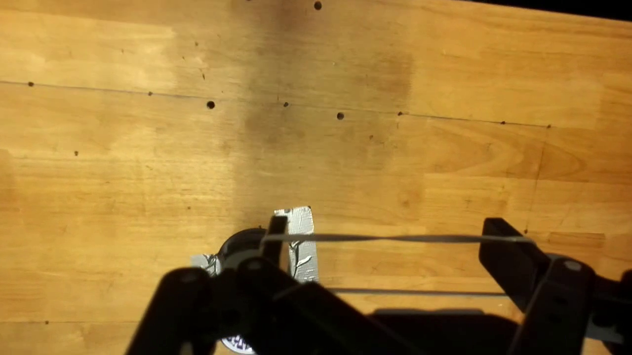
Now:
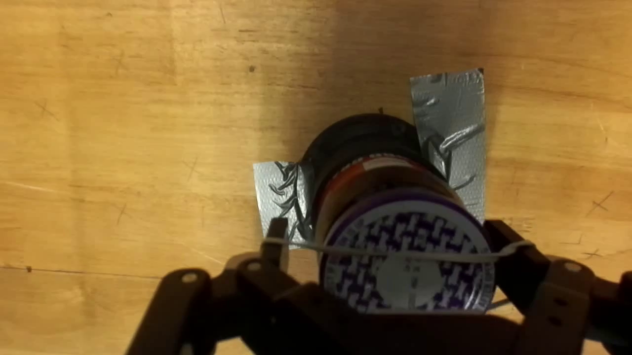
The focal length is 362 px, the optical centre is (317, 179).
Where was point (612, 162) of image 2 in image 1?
[379, 248]
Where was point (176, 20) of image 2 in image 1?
[146, 185]
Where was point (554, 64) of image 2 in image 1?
[345, 203]
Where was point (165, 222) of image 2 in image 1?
[137, 290]
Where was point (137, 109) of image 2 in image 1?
[122, 229]
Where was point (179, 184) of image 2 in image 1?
[146, 268]
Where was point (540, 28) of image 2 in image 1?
[336, 187]
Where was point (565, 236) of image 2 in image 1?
[360, 285]
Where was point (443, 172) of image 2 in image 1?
[294, 256]
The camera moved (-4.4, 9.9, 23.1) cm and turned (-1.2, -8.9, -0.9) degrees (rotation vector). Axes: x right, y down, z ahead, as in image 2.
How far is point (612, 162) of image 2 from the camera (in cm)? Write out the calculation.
Same point in image 1: (379, 248)
Lens distortion: small
Corrected for the turn = (379, 248) rotated by (1.2, 8.9, 0.9) degrees = (437, 244)
Disparity in x = 437 − 612 = -175 px
Pixels from centre = 437 − 317 = 120 px
Depth = (focal length × move right − pixels from centre × move ahead) ÷ disparity = (362 × (-4.4) − 120 × 23.1) ÷ (-175) = (-1592.8 − 2772) ÷ (-175) = -4364.8 ÷ (-175) = 24.9 cm
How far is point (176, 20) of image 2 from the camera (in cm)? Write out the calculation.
Same point in image 1: (146, 185)
Lens distortion: small
Corrected for the turn = (146, 185) rotated by (1.2, 8.9, 0.9) degrees = (211, 175)
Disparity in y = 175 − 20 = 155 px
Pixels from centre = 175 − 179 = -4 px
Depth = (focal length × move down − pixels from centre × move ahead) ÷ disparity = (362 × 9.9 − (-4) × 23.1) ÷ 155 = (3583.8 − (-92.4)) ÷ 155 = 3676.2 ÷ 155 = 23.7 cm
